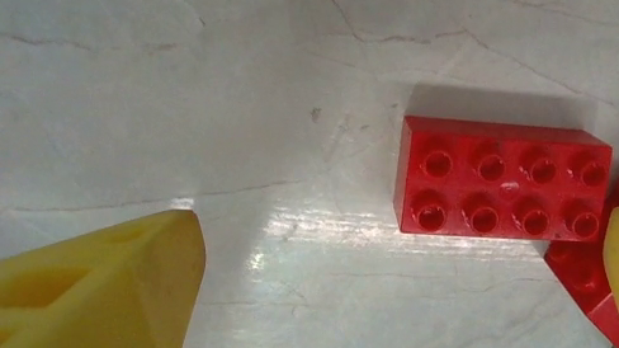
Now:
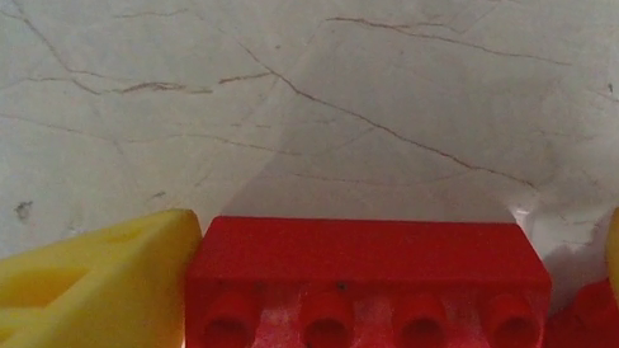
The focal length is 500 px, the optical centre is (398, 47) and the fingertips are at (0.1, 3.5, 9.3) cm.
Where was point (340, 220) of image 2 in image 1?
[498, 123]
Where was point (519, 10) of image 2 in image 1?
out of view
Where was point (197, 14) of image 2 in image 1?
out of view
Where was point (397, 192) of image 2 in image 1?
[532, 107]
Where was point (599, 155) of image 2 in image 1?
out of view
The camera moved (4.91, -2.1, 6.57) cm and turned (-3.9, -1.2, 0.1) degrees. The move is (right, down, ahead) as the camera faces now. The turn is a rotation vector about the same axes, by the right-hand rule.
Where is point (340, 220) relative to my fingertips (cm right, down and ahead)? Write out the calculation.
In image 1: (498, 123)
Lens distortion: small
With the camera's turn undone = (498, 123) rotated by (3.9, 1.2, -0.1) degrees = (508, 89)
Disparity in x = 508 - 340 = 168 px
Pixels from centre = 508 - 398 = 110 px
Depth = (focal length * move right - pixels from centre * move ahead) / disparity = (500 * 4.91 - 110 * 6.57) / 168 = (2455 - 722.7) / 168 = 1732.3 / 168 = 10.3 cm
Right of the camera = (x - centre x) * depth / focal length = (340 - 398) * 10.3 / 500 = -1.2 cm
Down from the camera = (y - centre y) * depth / focal length = (220 - 47) * 10.3 / 500 = 3.6 cm
From the fingertips = (right, down, depth) - fingertips = (-1.2, 3.6, 10.3) - (0.1, 3.5, 9.3) = (-1.3, 0.1, 1.0) cm
If I closed now, would that point be between the fingertips? maybe
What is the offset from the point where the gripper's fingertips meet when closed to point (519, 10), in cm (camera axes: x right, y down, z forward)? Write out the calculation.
In image 1: out of view, so can't triangulate
Depth ≈ 9.7 cm
Right of the camera = (x - centre x) * depth / focal length = (519 - 398) * 9.7 / 500 = 2.3 cm
Down from the camera = (y - centre y) * depth / focal length = (10 - 47) * 9.7 / 500 = -0.7 cm
From the fingertips = (right, down, depth) - fingertips = (2.3, -0.7, 9.7) - (0.1, 3.5, 9.3) = (2.2, -4.2, 0.4) cm
If I closed now, would that point be between the fingertips? no
